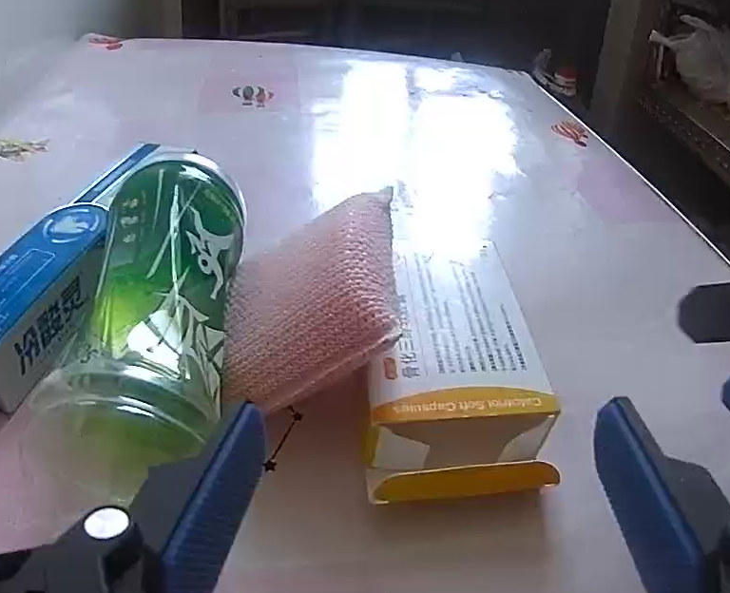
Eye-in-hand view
From where this photo was taken, how far away is point (479, 126)? Tell me briefly.
=> Somewhere near 48.3 cm.
From where this photo was taken, how far away is point (389, 240)? Tell me briefly.
=> Somewhere near 24.0 cm.
From where this photo was taken, how far away is point (170, 65)? Tell me briefly.
=> Somewhere near 57.6 cm.
From where this photo was taken, how far away is point (150, 23)? Tell me briefly.
=> Somewhere near 104.9 cm.
From where this photo was taken, how far away is point (41, 242)? Tell me briefly.
=> Somewhere near 26.2 cm.
From where this photo was taken, how far away is point (478, 404)? Tell me briefly.
=> Somewhere near 19.9 cm.
Depth estimate for point (211, 384), please. Answer in a sentence.
=> That's 18.8 cm.
Distance between point (150, 23) and point (41, 242) please
Tell me briefly.
=> roughly 98.6 cm
